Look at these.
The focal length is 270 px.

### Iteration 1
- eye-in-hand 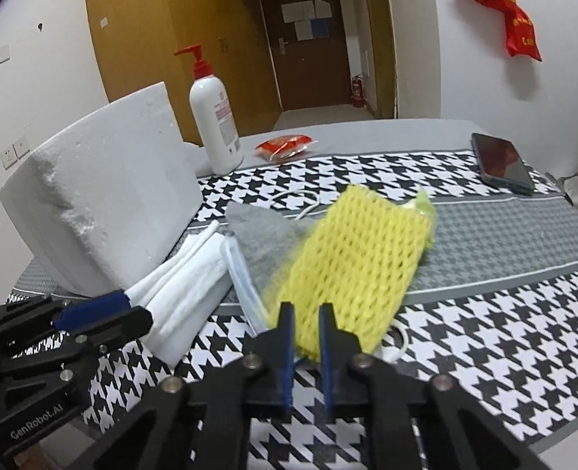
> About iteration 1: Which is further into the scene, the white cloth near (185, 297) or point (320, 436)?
The white cloth near (185, 297).
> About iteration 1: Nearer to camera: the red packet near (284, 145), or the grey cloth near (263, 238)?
The grey cloth.

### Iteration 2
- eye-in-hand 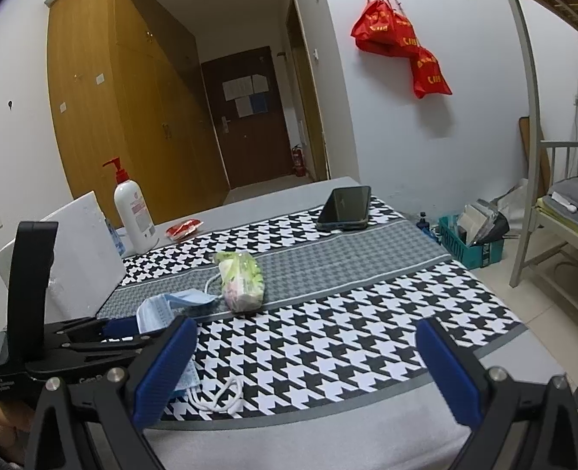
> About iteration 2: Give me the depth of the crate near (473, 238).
Around 1.222 metres.
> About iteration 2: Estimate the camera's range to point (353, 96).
Around 1.186 metres.
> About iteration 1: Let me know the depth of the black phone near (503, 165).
Around 0.250 metres.
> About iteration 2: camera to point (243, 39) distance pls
Around 3.051 metres.
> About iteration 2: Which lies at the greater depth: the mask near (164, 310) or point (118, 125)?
Point (118, 125).
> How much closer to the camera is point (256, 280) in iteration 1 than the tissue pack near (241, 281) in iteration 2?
0.111 metres.
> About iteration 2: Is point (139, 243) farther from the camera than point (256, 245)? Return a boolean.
True
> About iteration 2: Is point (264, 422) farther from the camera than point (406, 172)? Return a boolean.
False
